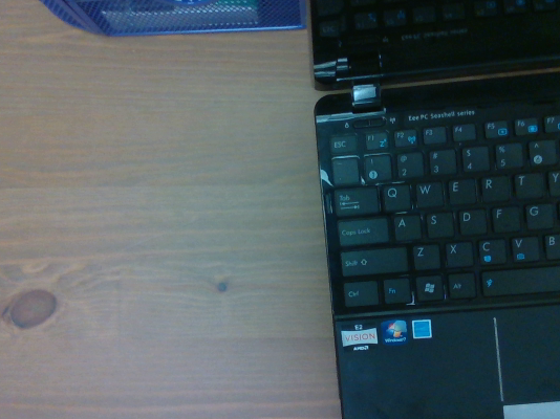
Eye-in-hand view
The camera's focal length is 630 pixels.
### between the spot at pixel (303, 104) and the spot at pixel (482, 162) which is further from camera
spot at pixel (303, 104)

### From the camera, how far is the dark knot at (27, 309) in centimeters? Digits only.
36.4

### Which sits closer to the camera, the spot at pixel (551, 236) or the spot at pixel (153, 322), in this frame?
spot at pixel (551, 236)

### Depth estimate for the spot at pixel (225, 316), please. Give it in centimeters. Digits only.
35.6

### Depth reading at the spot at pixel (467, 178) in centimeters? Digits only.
30.9

